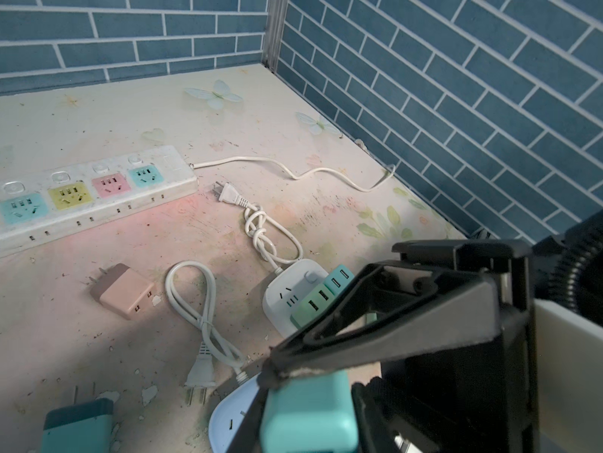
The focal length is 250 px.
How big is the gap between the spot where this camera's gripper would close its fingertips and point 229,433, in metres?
0.191

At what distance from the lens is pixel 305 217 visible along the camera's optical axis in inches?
17.45

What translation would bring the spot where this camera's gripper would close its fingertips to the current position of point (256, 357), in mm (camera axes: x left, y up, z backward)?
(57, -88, -201)

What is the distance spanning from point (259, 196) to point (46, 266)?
27.2cm

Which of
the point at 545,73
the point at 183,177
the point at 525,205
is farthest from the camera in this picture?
the point at 525,205

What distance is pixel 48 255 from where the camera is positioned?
29.7 cm

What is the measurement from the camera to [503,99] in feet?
1.599

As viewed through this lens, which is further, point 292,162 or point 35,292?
point 292,162

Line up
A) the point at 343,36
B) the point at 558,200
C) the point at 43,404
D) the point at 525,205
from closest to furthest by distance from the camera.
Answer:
the point at 43,404
the point at 558,200
the point at 525,205
the point at 343,36

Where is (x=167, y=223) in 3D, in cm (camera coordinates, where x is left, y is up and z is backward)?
(18.4, 0.3, -36.0)

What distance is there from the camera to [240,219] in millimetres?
401

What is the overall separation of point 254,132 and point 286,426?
53.1 centimetres

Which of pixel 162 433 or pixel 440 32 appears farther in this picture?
pixel 440 32

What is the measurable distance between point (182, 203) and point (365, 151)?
488 millimetres

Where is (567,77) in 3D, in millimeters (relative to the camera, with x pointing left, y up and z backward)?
(-448, 234, -423)

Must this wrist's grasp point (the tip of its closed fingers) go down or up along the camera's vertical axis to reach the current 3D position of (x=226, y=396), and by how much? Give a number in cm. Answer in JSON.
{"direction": "down", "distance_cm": 11.3}

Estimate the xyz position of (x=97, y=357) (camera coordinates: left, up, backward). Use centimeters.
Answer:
(20.3, -12.2, -25.5)

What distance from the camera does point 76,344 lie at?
0.843ft

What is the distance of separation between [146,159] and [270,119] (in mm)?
289

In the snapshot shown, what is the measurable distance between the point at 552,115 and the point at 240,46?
69.3 cm

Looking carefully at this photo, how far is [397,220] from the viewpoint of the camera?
20.43 inches

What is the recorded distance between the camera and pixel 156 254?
331 millimetres

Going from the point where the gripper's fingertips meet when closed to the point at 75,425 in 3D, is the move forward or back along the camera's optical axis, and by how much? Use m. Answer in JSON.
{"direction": "forward", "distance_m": 0.114}

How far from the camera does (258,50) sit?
2.374 feet

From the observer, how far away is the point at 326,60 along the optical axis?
67.7 centimetres

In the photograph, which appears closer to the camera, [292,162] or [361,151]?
[292,162]

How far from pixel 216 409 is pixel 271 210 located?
27.2cm
